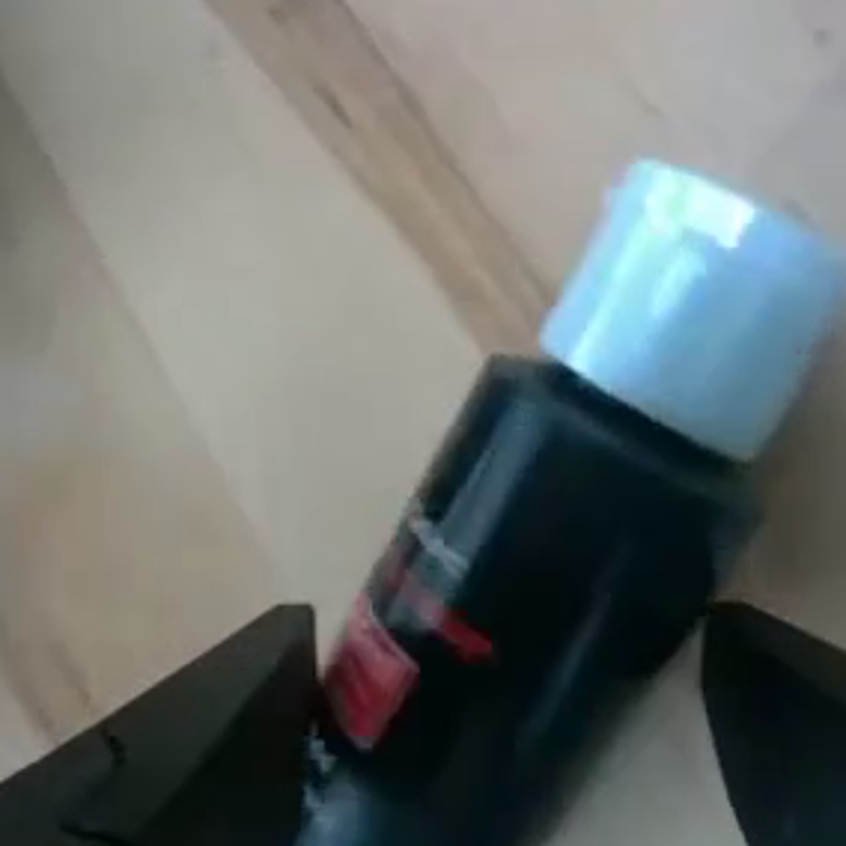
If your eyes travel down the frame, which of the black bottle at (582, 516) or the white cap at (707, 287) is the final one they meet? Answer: the black bottle
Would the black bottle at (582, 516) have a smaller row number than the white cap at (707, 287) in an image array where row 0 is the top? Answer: no
